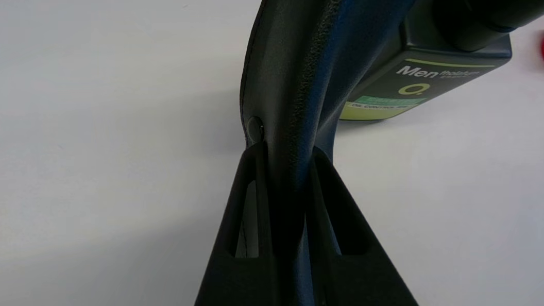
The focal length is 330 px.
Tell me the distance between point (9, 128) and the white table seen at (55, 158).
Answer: 3.1 cm
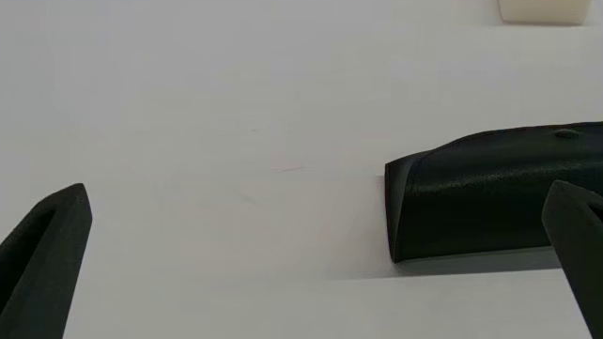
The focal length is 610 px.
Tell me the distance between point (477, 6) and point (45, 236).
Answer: 46.8 cm
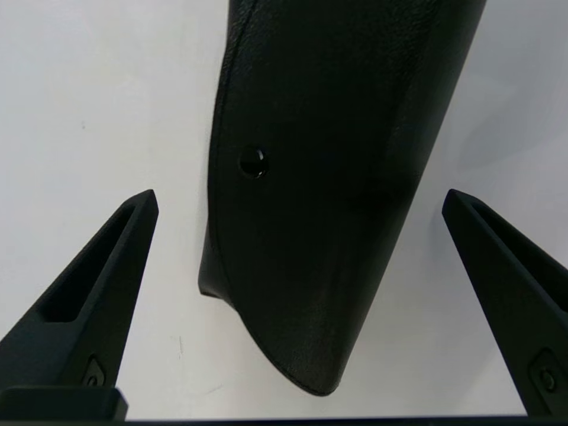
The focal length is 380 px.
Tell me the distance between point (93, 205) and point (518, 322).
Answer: 17.4 cm
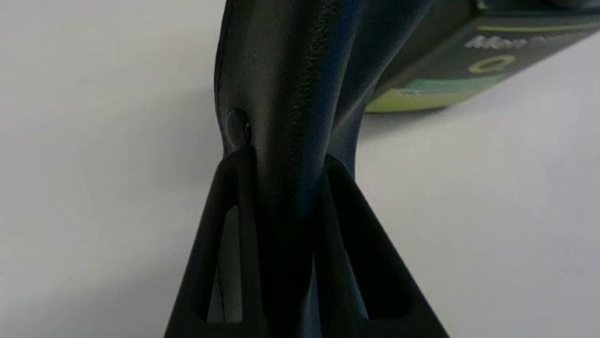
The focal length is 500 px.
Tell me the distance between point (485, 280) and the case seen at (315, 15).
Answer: 20.8 cm
